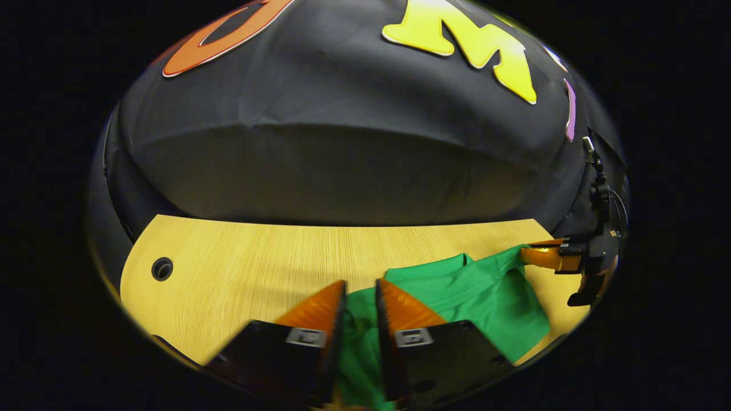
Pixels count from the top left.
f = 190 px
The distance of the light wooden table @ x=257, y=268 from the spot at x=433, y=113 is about 13 in.
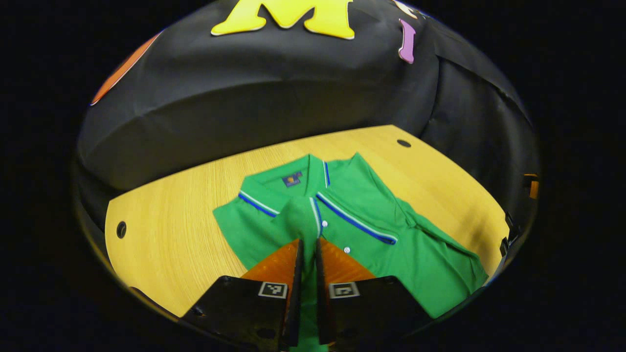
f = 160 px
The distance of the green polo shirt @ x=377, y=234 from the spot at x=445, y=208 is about 7 in.
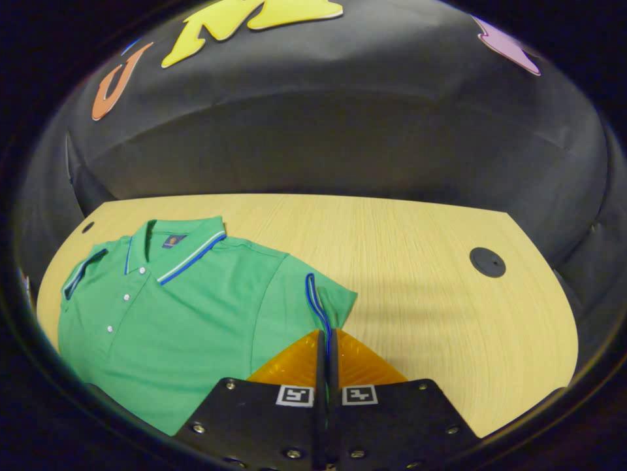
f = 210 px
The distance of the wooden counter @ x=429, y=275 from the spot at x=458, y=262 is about 2 in.
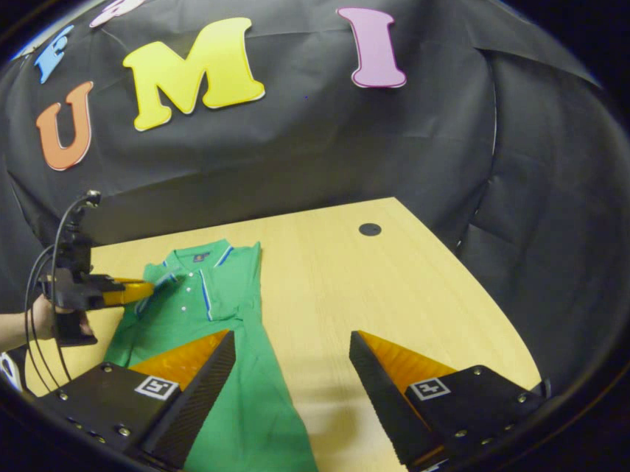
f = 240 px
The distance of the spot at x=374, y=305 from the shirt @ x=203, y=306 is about 12 in.
